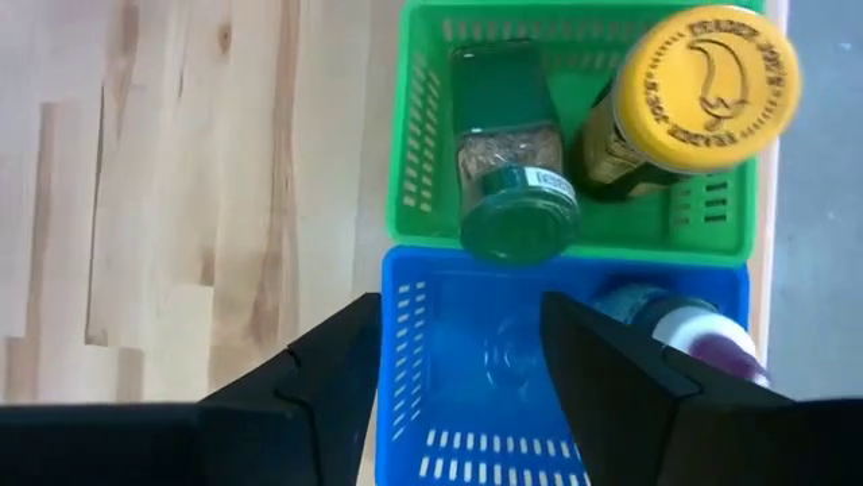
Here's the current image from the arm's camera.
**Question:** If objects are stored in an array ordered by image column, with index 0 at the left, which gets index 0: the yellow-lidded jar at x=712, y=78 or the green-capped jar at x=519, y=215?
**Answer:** the green-capped jar

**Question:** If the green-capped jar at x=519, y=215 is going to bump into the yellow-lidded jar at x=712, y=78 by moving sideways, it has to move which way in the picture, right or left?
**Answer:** right

